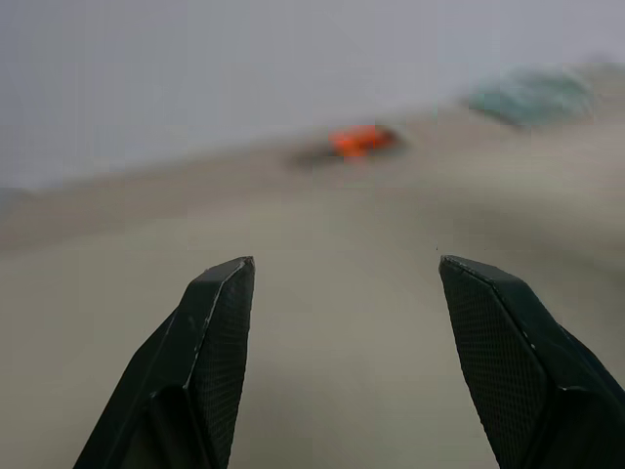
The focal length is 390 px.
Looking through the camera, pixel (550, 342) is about 63 mm away.
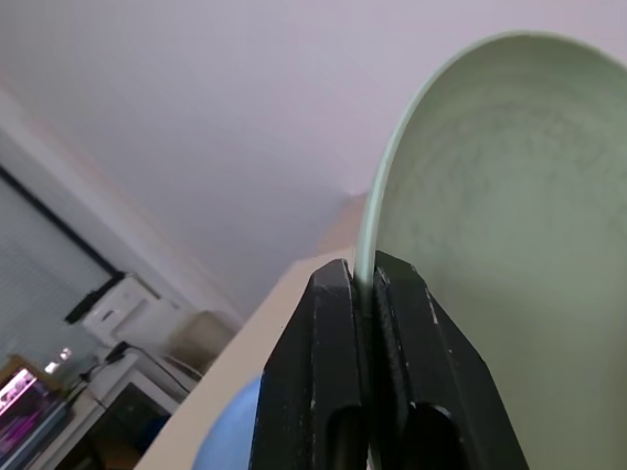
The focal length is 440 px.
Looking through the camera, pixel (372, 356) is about 74 mm away.
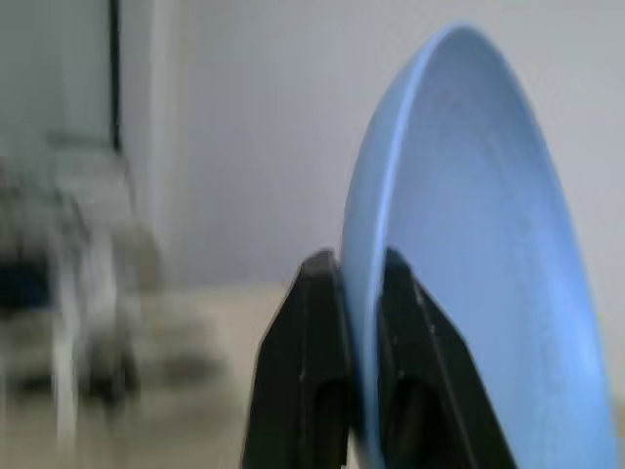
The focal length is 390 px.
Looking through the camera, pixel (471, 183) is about 166 mm away.
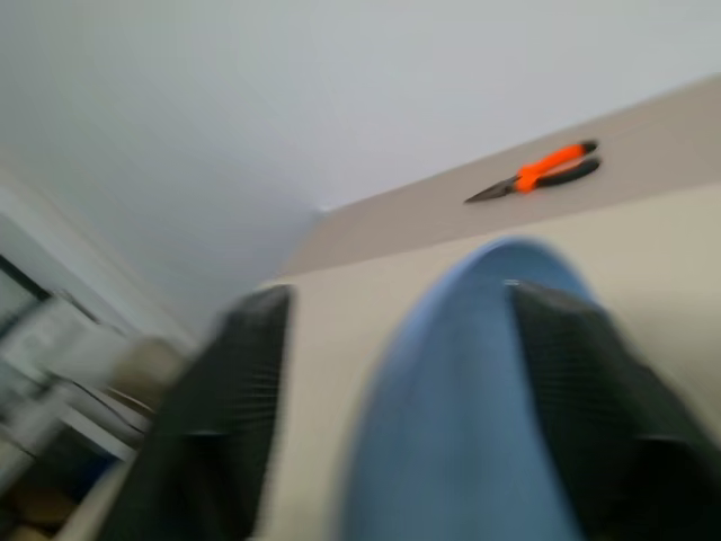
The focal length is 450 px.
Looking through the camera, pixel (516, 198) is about 504 mm away.
